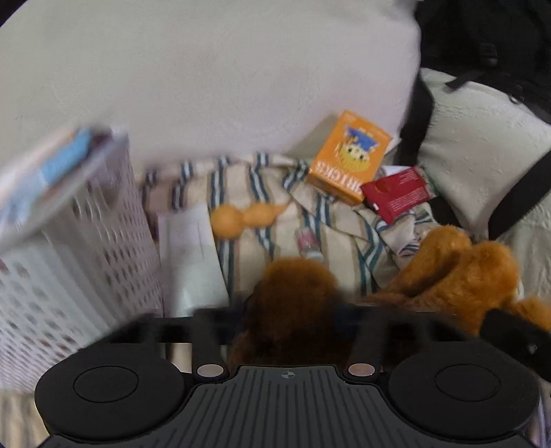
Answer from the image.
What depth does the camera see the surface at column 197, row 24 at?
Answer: 0.208 metres
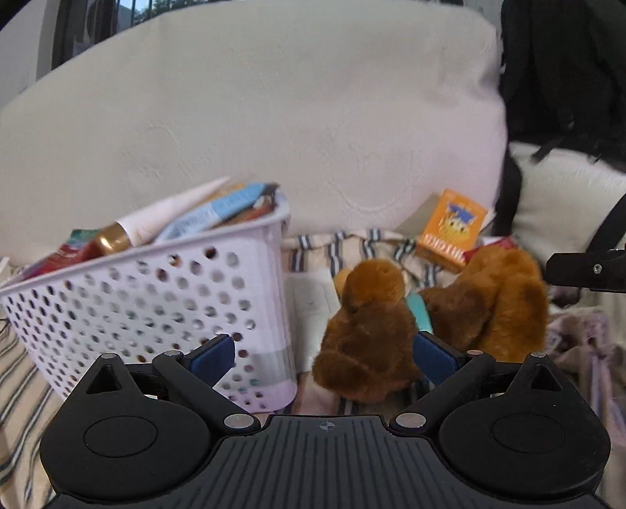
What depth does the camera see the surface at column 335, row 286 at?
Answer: 0.380 metres
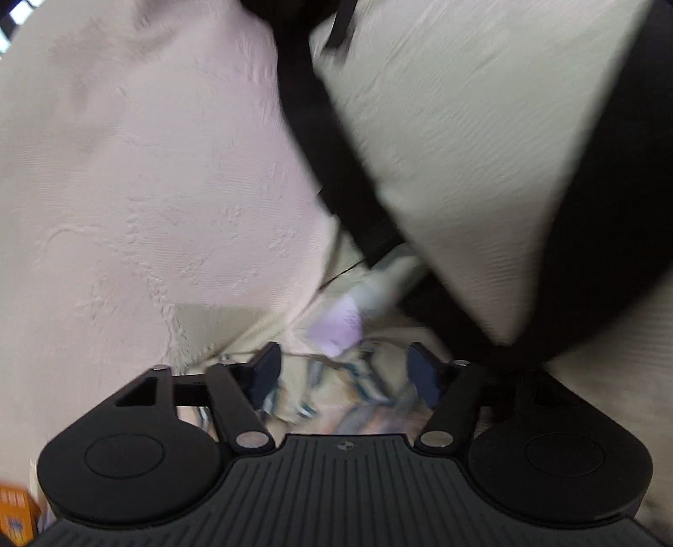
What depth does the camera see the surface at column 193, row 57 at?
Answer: 0.178 metres
